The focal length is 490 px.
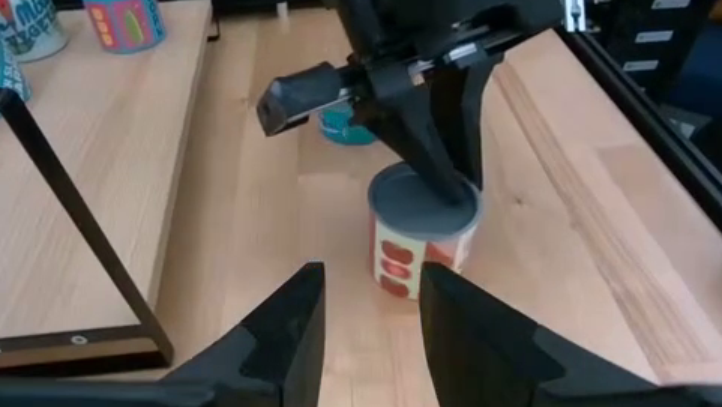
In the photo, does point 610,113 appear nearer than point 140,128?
No

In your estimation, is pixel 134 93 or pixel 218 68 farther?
pixel 218 68

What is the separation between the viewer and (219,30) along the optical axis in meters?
0.554

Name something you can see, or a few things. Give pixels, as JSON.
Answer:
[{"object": "teal can", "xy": [344, 123]}]

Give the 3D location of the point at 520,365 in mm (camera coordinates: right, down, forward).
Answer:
(20, 21, 65)

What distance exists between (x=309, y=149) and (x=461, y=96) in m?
0.157

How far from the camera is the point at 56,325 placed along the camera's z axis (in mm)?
246

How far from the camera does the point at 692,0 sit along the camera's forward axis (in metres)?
0.664

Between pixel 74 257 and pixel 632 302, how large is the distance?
1.103 ft

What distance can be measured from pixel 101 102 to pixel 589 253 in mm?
382

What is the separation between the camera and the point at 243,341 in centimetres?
6.8

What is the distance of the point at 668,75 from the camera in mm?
732

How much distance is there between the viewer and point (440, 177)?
266 millimetres

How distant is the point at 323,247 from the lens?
1.081ft

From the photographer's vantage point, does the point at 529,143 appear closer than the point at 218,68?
Yes

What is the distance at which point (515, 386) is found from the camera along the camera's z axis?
0.065 metres

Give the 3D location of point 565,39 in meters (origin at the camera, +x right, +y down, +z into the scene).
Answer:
(0.223, -0.180, 0.546)

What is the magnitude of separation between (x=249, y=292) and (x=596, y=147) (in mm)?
298
